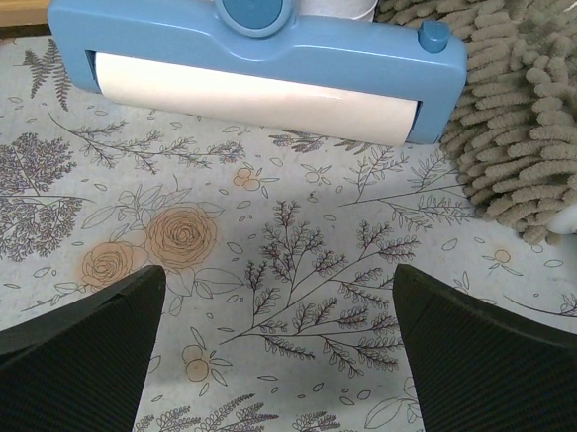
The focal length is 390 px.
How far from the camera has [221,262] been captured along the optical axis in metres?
0.205

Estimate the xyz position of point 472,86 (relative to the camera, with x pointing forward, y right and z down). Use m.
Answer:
(0.228, 0.108, -0.076)

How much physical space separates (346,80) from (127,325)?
17.0 cm

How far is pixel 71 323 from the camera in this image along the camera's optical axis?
0.089m

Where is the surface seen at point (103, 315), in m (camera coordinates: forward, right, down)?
(0.097, -0.048, 0.026)

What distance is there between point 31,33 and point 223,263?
24.0cm

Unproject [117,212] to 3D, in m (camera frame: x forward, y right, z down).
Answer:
(0.215, -0.097, -0.002)

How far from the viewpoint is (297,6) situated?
0.649 ft

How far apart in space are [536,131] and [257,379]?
0.183 m

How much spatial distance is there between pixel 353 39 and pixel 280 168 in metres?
0.083

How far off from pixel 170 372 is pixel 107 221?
0.091 meters

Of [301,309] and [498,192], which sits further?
[498,192]

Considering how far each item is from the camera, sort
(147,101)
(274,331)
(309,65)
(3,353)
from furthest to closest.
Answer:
(147,101) → (309,65) → (274,331) → (3,353)

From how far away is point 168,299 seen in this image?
0.193m

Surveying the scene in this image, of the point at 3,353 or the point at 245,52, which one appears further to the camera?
the point at 245,52

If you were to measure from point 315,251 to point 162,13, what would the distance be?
0.152 m

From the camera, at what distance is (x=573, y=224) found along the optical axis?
20.5 cm

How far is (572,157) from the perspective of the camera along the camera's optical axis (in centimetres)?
19.0

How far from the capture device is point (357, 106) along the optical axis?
226 millimetres

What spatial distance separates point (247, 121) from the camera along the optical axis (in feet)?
0.804

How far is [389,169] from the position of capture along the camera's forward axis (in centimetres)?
24.5

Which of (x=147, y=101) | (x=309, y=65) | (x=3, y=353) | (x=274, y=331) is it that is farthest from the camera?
(x=147, y=101)

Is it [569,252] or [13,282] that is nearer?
[13,282]
